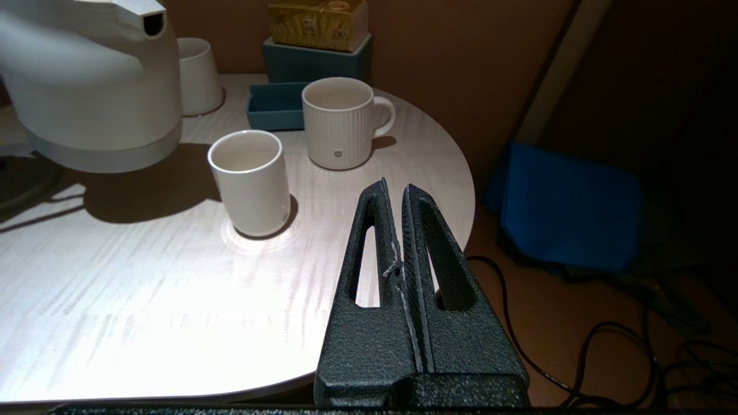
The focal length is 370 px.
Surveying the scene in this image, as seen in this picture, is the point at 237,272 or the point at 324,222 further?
the point at 324,222

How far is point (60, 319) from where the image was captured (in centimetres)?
33.9

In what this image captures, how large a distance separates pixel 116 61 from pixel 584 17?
2.290ft

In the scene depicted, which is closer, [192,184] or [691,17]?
[192,184]

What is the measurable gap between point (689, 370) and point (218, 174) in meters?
0.756

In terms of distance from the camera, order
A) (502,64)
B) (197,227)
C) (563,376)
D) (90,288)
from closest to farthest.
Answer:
(90,288) → (197,227) → (563,376) → (502,64)

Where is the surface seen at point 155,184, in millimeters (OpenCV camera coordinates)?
(-283, -30, 481)

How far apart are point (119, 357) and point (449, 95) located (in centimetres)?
70.0

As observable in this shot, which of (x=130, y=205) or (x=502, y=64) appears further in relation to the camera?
(x=502, y=64)

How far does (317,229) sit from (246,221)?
0.079 metres

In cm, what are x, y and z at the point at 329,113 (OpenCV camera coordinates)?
(-4.9, -11.0, 43.7)

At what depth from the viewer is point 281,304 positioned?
0.354 m

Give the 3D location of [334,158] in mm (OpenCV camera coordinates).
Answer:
(-48, -63, 480)

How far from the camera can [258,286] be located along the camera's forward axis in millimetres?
368

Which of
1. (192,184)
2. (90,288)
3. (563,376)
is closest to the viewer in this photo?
(90,288)

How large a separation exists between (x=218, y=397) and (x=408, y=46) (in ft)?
2.103

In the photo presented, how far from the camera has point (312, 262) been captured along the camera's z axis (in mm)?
390

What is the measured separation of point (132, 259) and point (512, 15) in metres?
0.700

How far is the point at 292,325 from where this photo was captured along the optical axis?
1.108ft

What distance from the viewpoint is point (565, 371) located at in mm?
581

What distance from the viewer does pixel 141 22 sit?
0.272 meters

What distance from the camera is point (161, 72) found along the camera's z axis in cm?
33.2

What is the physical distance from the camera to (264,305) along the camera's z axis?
0.353 meters
